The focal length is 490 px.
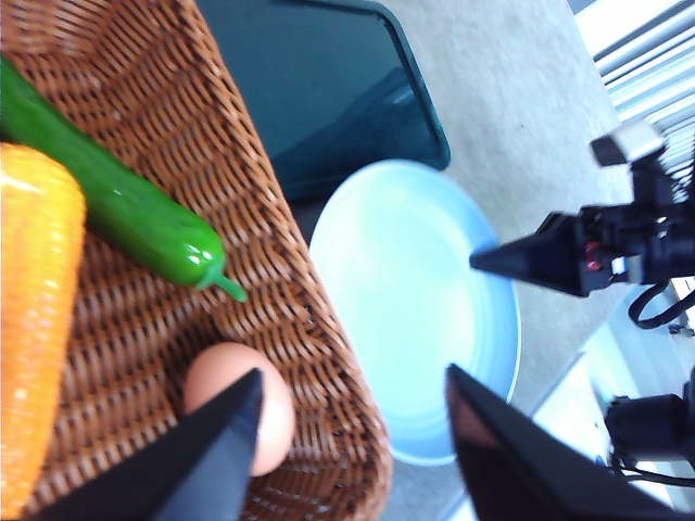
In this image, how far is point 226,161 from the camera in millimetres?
238

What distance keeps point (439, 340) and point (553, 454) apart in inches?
11.53

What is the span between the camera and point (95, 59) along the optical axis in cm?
25.0

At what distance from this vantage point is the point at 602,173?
735 millimetres

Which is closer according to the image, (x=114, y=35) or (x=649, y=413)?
(x=114, y=35)

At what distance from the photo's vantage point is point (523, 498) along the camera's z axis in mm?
80

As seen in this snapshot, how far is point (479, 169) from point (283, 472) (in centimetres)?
35.7

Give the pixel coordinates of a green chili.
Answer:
(131, 212)

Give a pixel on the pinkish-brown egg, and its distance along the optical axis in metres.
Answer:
(277, 424), 0.214 metres

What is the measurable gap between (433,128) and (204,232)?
0.29 m

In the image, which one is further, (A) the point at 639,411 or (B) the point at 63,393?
(A) the point at 639,411

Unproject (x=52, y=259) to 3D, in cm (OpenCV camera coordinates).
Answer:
(-10.9, 0.0, 17.5)

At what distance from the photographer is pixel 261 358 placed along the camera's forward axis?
0.747ft

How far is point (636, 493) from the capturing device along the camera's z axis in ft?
0.23

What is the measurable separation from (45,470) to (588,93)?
0.86 meters

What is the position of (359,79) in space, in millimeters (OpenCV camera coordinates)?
(-1, -148, 407)

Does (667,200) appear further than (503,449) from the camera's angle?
Yes

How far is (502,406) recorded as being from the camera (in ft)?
0.34

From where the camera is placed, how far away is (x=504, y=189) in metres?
0.52
